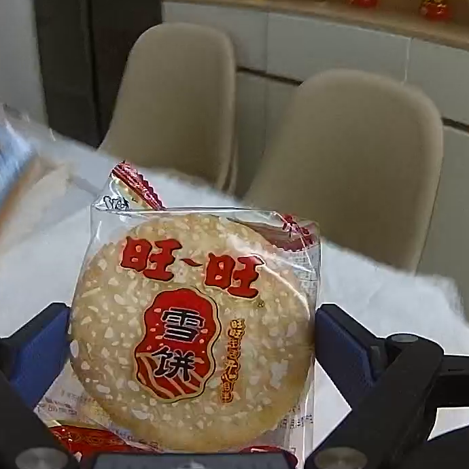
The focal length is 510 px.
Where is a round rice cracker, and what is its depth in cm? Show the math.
Position in the image: (114, 302)
Edge pixels: (70, 332), (313, 332)
Apparent size = 313 - 70 = 243 px
True size ≈ 6.2 cm
Depth = focal length · true size / apparent size = 510 · 6.2 / 243 = 13.0 cm
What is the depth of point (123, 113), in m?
1.626
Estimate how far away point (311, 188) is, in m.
1.148
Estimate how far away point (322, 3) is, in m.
1.445
